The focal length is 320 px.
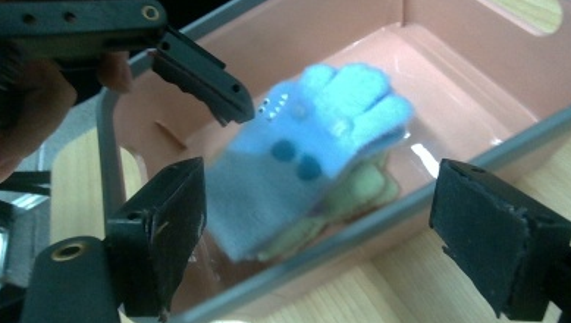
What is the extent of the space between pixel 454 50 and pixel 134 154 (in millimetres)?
258

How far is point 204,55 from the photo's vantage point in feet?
0.368

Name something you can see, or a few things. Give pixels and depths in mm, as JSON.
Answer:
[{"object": "yellowish glove", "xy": [358, 188], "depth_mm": 187}, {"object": "light blue glove", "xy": [307, 156], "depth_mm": 170}]

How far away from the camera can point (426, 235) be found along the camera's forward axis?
0.198 metres

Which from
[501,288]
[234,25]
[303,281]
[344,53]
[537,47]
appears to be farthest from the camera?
[344,53]

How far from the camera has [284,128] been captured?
0.603 feet

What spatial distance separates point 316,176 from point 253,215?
38mm

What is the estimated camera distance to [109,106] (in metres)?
0.218

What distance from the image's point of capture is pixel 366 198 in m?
0.191

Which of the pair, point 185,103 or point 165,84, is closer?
point 165,84

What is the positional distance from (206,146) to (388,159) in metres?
0.154

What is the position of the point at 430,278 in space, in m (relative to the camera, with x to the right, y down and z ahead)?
(0.086, 0.069, 0.186)

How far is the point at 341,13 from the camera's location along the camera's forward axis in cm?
26.3

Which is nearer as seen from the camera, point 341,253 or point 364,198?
point 341,253

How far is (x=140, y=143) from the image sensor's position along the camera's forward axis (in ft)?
0.769

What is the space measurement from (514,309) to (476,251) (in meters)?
0.014

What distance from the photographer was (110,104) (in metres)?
0.220

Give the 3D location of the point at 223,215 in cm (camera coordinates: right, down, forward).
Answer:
(-3.1, 2.7, 16.3)
